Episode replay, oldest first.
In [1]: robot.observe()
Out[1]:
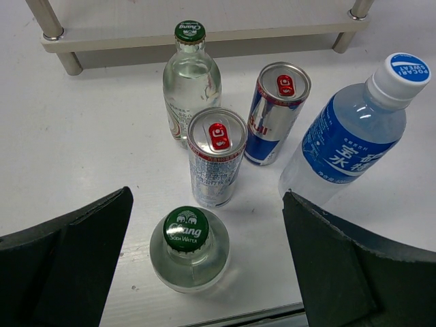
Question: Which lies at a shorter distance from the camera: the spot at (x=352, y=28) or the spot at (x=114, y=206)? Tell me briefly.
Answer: That's the spot at (x=114, y=206).

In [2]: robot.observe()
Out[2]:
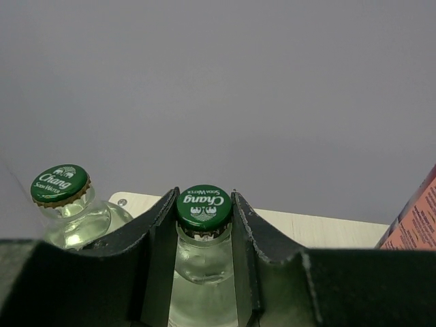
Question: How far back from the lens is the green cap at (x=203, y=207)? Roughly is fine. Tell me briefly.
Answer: Estimated at 12 centimeters.

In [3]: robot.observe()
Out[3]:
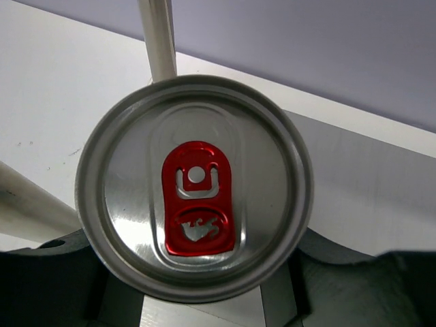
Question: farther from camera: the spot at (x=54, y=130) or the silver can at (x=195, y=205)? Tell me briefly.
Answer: The farther one is the spot at (x=54, y=130).

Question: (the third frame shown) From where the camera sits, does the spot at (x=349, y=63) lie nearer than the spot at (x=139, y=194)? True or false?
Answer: False.

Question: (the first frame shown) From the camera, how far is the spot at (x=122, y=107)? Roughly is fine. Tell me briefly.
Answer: Somewhere near 40 centimeters.

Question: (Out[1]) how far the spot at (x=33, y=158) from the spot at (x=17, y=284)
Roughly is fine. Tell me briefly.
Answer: Just about 35 centimeters.

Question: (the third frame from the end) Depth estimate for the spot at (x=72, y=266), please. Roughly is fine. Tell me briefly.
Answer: I'd say 9 centimeters.

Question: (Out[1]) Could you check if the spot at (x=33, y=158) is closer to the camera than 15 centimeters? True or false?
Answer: False.

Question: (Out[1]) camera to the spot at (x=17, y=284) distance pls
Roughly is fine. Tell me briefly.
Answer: Around 7 centimeters.

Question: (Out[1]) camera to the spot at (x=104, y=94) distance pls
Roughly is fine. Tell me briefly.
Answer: Roughly 41 centimeters from the viewpoint.

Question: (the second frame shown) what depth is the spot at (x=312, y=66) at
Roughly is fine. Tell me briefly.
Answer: It's roughly 32 centimeters from the lens.

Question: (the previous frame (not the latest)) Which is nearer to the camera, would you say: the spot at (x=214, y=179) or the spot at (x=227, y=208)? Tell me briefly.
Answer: I'd say the spot at (x=227, y=208).

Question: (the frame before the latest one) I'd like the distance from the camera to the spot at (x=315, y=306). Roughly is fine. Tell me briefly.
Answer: The spot at (x=315, y=306) sits about 3 centimeters away.

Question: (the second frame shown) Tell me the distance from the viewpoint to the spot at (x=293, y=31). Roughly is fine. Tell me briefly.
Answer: That's 30 centimeters.

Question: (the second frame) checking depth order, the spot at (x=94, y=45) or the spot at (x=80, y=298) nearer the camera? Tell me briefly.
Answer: The spot at (x=80, y=298) is closer.

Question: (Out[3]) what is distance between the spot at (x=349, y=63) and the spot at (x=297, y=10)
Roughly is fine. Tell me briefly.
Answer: Looks like 9 centimeters.

